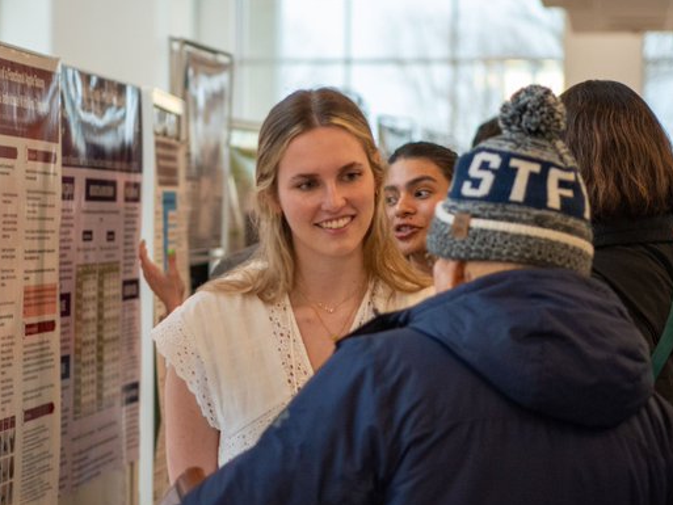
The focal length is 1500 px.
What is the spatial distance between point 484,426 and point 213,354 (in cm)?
122

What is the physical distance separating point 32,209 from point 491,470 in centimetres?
225

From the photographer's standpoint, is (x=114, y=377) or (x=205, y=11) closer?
(x=114, y=377)

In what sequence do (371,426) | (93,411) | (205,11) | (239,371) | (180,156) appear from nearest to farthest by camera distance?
(371,426), (239,371), (93,411), (180,156), (205,11)

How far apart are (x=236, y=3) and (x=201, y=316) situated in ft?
64.7

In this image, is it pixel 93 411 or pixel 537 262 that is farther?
pixel 93 411

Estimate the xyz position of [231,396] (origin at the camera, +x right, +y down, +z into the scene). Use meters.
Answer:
(-0.21, 0.28, 2.97)

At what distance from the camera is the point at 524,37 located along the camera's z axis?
22459 mm

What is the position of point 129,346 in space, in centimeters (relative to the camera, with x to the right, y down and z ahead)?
(-68, 31, 490)

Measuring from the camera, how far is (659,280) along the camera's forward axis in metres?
3.06

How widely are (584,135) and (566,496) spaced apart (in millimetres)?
1306

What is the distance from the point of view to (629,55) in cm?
2193

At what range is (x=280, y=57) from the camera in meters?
22.5

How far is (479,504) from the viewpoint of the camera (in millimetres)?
1832

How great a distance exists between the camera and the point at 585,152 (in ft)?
9.92

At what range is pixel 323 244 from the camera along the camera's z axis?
310 cm

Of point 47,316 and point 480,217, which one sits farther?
point 47,316

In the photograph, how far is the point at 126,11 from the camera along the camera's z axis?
52.9 feet

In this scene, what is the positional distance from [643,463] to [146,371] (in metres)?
4.10

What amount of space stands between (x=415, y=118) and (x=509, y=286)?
68.7 feet

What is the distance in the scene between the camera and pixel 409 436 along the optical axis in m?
1.82

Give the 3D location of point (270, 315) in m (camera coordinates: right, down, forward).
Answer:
(-0.13, 0.13, 3.06)

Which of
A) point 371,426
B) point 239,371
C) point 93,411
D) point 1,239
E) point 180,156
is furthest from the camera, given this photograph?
point 180,156
